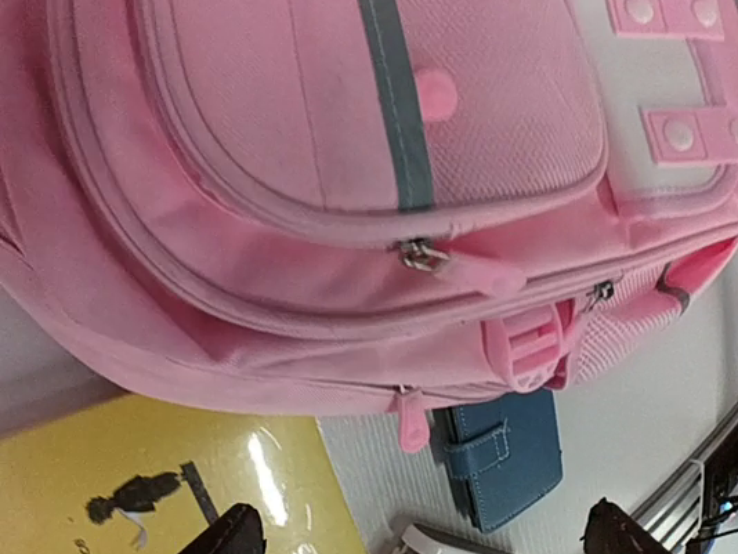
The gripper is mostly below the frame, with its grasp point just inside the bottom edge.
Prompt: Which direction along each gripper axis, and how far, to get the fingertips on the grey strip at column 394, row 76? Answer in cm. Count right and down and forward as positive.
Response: [-1.0, -8.8, 6.0]

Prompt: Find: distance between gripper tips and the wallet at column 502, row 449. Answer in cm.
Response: 15.6

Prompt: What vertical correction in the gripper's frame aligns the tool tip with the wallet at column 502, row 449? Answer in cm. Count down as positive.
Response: 9.4

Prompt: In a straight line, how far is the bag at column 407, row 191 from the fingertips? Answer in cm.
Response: 7.9

